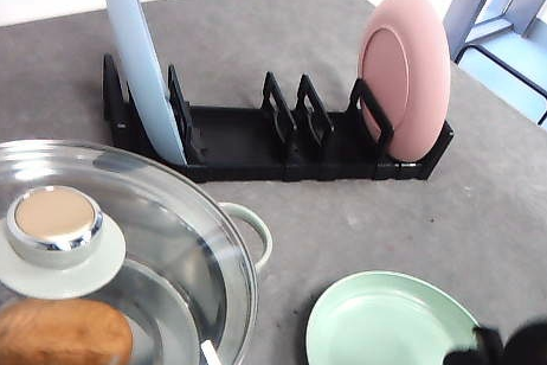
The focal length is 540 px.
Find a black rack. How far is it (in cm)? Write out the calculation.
Position in the image: (274, 141)
Opposite edges: (270, 179), (279, 87)
Size in pixels = sqrt((279 - 270)**2 + (179 - 87)**2) = 92 px
Actual size ~ 11.0 cm
Distance from the camera = focal length * actual size / size in pixels = 540 * 11.0 / 92 = 64.6 cm
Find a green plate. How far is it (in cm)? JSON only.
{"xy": [383, 328], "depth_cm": 55.7}
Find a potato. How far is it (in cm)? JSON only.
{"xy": [45, 343], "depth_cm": 34.0}
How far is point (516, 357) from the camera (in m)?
0.307
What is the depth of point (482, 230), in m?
0.710
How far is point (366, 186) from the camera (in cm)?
70.0
